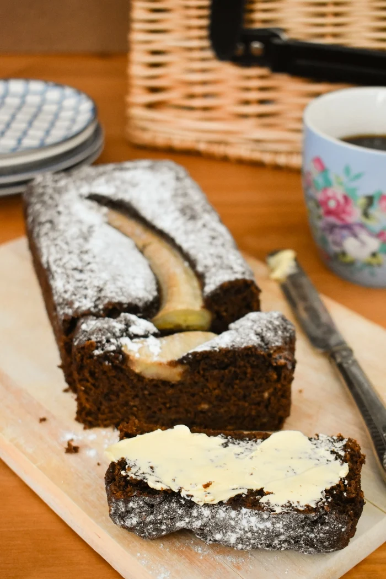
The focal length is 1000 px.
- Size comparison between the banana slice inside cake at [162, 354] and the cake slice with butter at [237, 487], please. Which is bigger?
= cake slice with butter
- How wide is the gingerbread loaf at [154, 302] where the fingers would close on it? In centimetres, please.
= 9.7
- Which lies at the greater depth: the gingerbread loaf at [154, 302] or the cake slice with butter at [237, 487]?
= gingerbread loaf
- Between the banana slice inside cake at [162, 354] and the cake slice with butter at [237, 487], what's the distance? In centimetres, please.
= 7.4
